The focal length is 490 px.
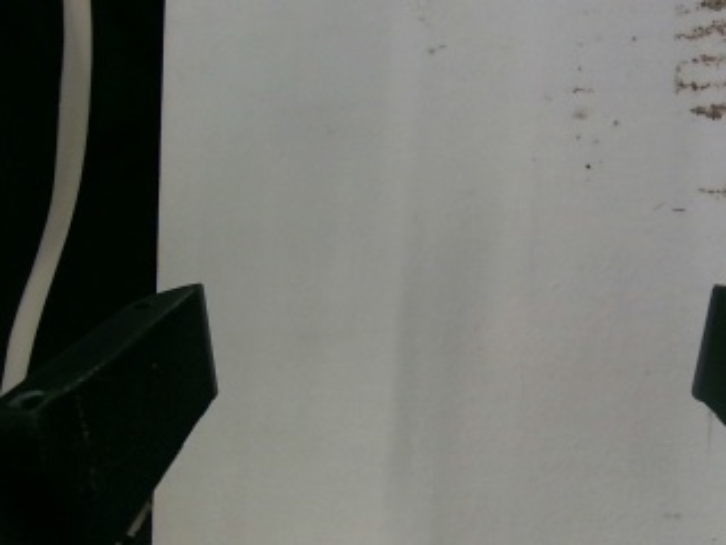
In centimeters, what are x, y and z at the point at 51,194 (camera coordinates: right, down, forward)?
(-16.9, -4.3, 28.4)

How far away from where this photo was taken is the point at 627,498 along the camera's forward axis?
0.638 ft

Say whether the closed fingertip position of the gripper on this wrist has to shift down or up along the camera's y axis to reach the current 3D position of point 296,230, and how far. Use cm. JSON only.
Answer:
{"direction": "up", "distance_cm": 2.5}

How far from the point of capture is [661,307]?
0.193m

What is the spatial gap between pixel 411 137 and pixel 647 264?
0.370 ft

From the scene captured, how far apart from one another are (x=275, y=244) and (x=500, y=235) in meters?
0.097

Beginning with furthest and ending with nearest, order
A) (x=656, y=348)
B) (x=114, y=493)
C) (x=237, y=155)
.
1. (x=237, y=155)
2. (x=656, y=348)
3. (x=114, y=493)

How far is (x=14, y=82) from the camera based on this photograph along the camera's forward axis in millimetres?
278

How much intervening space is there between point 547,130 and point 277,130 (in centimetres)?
11.7

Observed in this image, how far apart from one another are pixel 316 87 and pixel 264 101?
0.079 feet

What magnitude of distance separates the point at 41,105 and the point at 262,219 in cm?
16.2

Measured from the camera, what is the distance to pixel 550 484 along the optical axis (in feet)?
0.655

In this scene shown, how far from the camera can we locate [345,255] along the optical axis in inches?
8.45

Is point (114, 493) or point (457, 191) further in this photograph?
point (457, 191)

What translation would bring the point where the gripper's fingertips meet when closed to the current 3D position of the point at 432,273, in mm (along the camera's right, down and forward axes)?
(11, -6, 98)

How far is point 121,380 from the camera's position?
0.236ft

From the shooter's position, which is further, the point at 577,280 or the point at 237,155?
the point at 237,155

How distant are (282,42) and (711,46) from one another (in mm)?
183

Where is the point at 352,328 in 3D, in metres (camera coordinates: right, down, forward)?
(-0.004, 0.024, 0.214)

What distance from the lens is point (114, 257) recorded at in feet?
0.930

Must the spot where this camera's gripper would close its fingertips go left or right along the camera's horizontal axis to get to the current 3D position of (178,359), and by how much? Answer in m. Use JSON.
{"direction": "left", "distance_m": 0.050}

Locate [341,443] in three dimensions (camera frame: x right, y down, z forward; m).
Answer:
(-0.009, 0.074, 0.214)

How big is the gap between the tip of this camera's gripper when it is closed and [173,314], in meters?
0.057

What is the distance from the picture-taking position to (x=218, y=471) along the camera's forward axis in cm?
22.2

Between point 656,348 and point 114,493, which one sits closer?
point 114,493

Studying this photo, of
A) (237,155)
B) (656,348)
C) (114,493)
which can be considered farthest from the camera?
(237,155)

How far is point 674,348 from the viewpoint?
0.631ft
